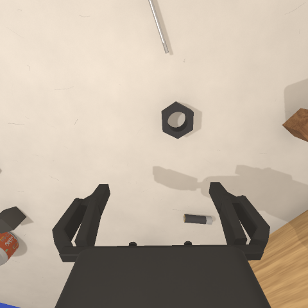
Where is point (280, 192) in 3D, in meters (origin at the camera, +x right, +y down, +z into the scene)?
(0.216, 0.065, 0.256)

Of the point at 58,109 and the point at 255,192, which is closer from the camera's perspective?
the point at 58,109

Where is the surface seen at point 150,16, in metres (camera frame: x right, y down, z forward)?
(-0.004, -0.144, 0.160)

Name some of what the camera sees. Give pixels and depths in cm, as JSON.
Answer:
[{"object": "nut", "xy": [182, 127], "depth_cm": 19.8}, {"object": "battery", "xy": [197, 219], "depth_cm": 27.2}, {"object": "block", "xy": [307, 125], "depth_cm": 17.7}, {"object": "cube", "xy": [8, 220], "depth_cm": 26.6}]

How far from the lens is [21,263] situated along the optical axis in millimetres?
364

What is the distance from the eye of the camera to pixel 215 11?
0.513 ft

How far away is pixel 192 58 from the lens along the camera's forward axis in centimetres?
17.5

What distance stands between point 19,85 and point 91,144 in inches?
4.30

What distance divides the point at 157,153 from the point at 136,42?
0.139 m

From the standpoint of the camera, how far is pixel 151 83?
18.8 centimetres

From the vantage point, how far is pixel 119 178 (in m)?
0.252

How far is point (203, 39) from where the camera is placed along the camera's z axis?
0.547 feet

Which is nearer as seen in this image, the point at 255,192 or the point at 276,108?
the point at 276,108

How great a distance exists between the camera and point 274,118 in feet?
0.664

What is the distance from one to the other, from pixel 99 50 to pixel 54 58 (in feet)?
0.180

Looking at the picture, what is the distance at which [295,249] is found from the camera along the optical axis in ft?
0.844

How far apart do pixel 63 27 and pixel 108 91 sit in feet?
0.247
